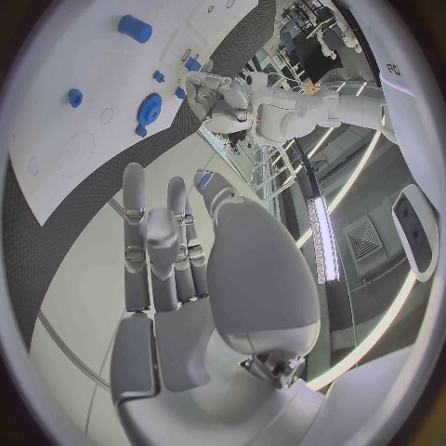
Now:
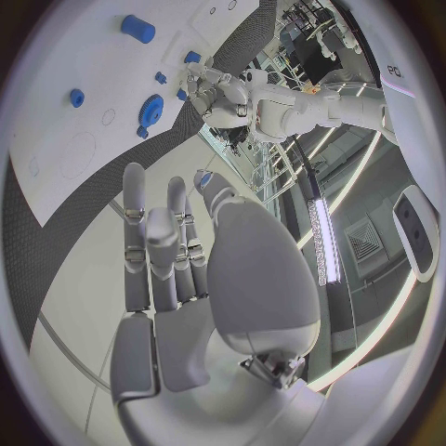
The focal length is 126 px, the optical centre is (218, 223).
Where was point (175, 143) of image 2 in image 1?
[174, 141]
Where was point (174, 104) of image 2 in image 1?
[172, 102]
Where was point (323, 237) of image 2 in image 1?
[322, 235]
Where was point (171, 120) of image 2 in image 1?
[170, 118]
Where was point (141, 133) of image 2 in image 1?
[140, 131]
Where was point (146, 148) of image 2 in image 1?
[145, 146]
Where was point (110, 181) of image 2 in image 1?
[108, 180]
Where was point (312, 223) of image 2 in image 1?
[311, 221]
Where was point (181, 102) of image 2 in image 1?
[180, 100]
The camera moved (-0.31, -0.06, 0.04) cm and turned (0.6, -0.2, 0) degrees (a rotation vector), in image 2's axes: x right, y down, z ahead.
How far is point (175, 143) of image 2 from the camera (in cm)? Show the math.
Match in image 1: (174, 141)
Lens distortion: too large to triangulate
Depth by eye ≈ 53.6 cm
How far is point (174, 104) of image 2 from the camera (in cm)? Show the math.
Match in image 1: (172, 102)
Lens distortion: too large to triangulate
Depth by eye ≈ 26.9 cm
